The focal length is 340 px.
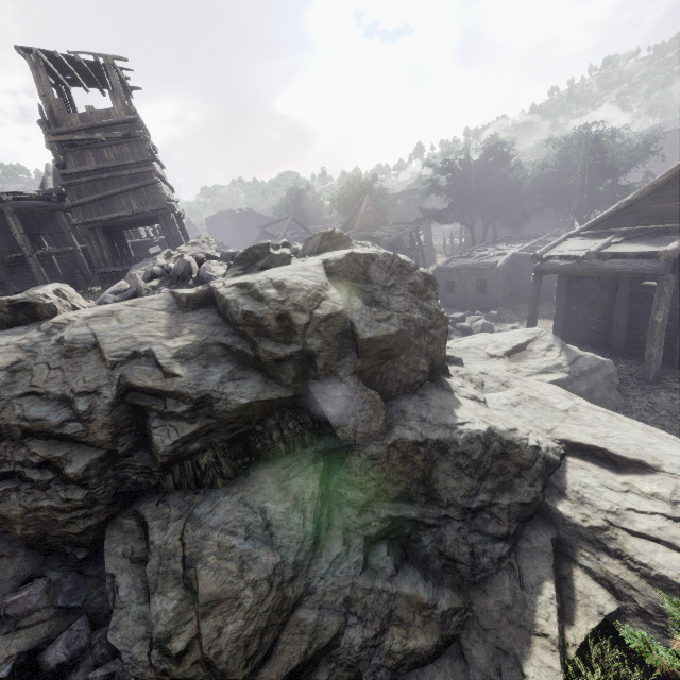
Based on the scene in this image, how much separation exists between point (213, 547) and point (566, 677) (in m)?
5.60

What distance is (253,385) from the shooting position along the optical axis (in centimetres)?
645

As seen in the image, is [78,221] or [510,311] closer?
[78,221]

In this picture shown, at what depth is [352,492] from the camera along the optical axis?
6.46 meters

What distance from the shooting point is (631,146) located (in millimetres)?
26906

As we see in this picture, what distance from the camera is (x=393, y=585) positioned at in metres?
5.68

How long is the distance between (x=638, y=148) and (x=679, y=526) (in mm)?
32835

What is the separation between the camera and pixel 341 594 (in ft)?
17.8

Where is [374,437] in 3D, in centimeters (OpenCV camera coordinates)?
(68, 191, 668)

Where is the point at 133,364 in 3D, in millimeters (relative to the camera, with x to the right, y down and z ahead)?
(-3844, 464, 6324)

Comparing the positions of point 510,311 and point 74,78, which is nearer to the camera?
point 74,78

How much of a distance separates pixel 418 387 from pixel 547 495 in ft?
11.1

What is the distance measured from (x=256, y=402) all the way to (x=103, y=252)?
42.2 ft

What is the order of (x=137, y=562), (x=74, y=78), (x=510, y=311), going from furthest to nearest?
(x=510, y=311) > (x=74, y=78) > (x=137, y=562)

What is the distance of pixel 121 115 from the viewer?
13.6 metres

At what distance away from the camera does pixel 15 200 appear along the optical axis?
1698cm

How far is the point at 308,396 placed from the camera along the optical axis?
689 centimetres

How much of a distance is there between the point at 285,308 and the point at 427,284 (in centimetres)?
423

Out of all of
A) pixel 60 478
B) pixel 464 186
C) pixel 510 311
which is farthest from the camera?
pixel 464 186

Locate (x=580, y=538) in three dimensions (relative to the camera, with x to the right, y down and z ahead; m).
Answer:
(4.51, 3.71, 6.37)

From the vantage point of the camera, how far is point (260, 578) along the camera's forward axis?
16.4 feet

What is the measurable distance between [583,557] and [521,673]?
2.38 m

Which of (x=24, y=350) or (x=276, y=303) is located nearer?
(x=276, y=303)
